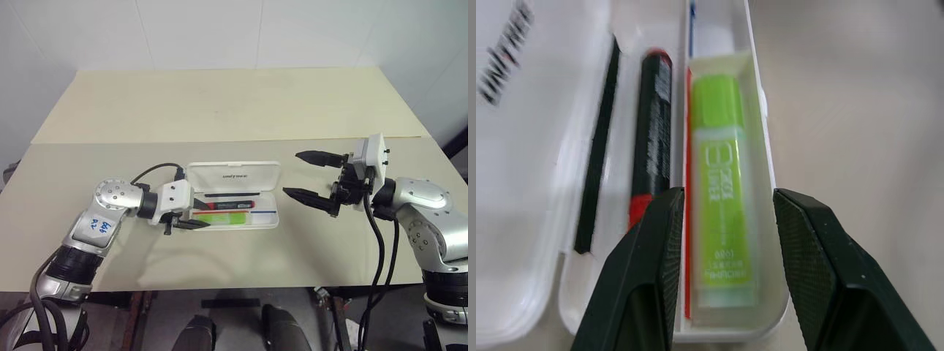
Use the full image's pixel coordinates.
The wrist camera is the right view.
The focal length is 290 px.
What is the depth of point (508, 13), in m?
0.108
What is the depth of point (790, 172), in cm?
13.2
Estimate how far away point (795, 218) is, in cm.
8.9
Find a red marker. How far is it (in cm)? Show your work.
Location: (649, 139)
Opposite edges: (635, 138), (670, 141)
Size in pixels = sqrt((670 - 635)**2 + (141 - 138)**2) = 35 px
Actual size ~ 1.6 cm
Depth = focal length * actual size / size in pixels = 290 * 1.6 / 35 = 13.3 cm
